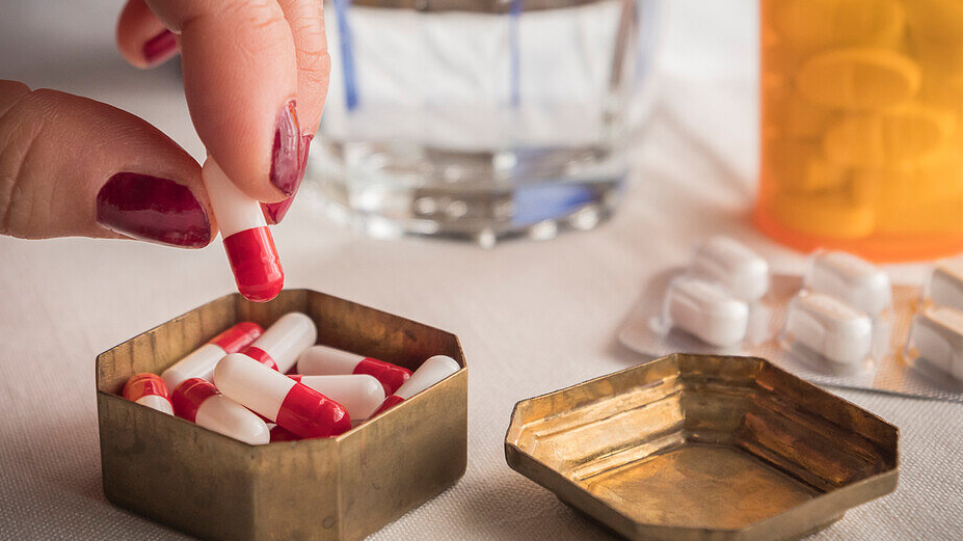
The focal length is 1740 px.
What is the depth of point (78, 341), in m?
0.250
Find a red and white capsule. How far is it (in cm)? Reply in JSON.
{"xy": [244, 236], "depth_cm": 20.5}
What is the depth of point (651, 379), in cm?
21.9
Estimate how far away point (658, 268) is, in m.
0.275
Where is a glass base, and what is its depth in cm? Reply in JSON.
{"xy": [464, 189], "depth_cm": 28.4}
